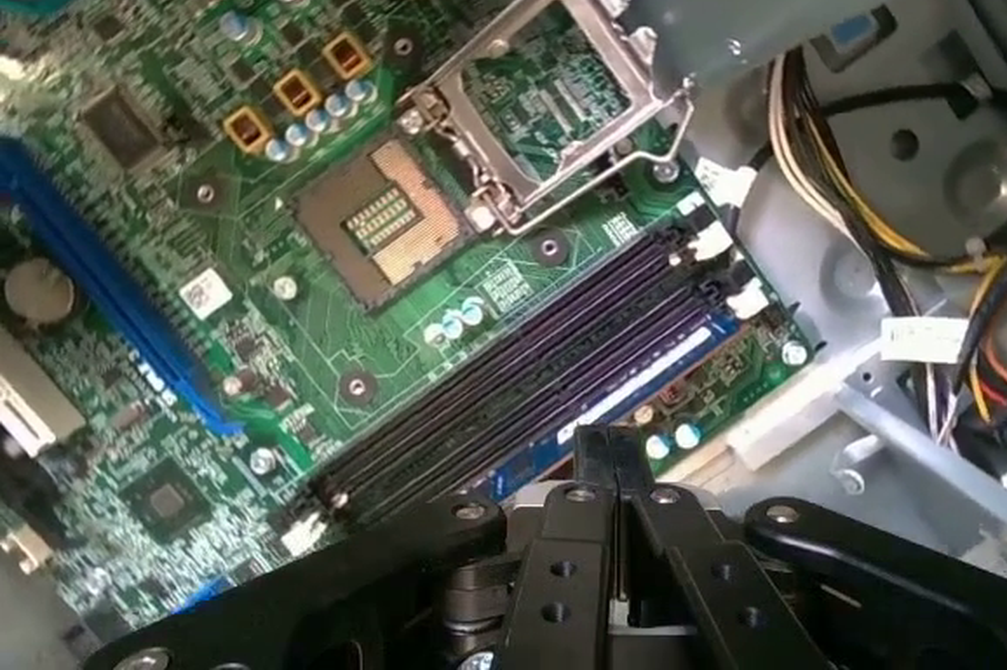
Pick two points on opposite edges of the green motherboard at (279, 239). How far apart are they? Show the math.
True size ≈ 15.6 cm
Endpoints: (70, 4), (419, 397)
Size in the image = √((419 − 70)² + (397 − 4)²) = 526 px
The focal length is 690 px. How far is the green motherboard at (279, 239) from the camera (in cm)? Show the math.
Depth = focal length × true size ÷ size in the image = 690 × 15.6 ÷ 526 = 20.5 cm
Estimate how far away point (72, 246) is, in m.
0.198
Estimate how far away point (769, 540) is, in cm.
10.3
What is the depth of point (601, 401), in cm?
20.2
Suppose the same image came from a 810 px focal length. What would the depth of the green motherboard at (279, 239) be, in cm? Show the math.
Depth = focal length × true size ÷ size in the image = 810 × 15.6 ÷ 526 = 24.0 cm
